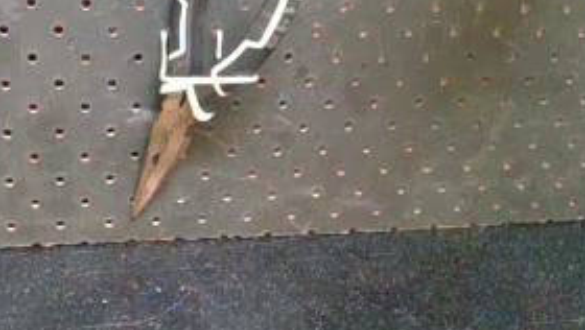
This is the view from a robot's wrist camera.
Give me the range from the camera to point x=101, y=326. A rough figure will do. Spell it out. Twelve inches
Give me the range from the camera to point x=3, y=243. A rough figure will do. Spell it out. Thirteen inches
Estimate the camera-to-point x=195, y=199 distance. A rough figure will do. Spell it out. Fourteen inches
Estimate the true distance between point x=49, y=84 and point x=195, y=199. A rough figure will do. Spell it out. Four inches
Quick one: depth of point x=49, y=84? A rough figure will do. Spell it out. Twelve inches
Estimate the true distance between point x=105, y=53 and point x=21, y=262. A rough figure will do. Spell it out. Five inches
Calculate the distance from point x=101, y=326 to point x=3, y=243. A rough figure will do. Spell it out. Three inches
